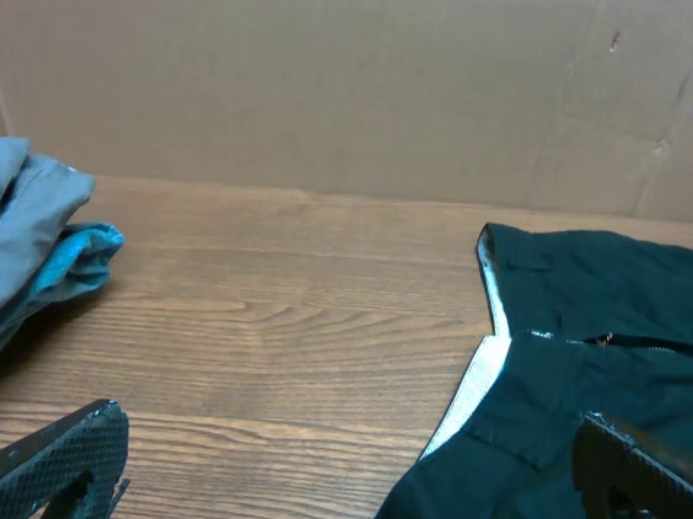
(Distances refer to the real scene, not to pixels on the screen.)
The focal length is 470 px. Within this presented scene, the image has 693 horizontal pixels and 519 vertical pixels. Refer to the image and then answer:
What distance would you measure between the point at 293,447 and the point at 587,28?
52.9cm

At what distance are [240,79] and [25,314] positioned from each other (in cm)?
36.2

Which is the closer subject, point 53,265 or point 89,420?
point 89,420

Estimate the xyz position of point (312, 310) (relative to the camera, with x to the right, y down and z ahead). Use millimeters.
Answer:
(-29, 43, 403)

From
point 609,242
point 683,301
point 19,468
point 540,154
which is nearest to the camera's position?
point 19,468

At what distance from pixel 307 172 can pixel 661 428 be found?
457mm

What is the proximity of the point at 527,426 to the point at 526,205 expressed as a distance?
0.388m

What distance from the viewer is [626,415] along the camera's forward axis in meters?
0.321

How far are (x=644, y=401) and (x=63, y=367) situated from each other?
1.342ft

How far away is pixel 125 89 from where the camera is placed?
22.17 inches

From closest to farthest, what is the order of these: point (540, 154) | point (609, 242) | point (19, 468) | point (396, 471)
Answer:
point (19, 468) → point (396, 471) → point (609, 242) → point (540, 154)

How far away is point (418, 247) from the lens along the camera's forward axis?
0.511 meters

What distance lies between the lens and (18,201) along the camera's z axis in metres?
0.297

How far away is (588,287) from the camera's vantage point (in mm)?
445

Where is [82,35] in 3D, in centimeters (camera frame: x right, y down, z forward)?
(-29.8, -25.3, 53.4)

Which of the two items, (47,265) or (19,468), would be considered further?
(47,265)

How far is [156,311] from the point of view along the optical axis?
38.8 centimetres

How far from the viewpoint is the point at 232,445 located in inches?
11.16

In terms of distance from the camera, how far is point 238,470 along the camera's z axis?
26.9cm

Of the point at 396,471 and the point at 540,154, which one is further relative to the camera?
the point at 540,154

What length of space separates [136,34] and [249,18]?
13.1 cm

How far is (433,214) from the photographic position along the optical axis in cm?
58.8

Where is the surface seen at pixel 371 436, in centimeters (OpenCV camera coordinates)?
(1.6, 11.1, 29.5)
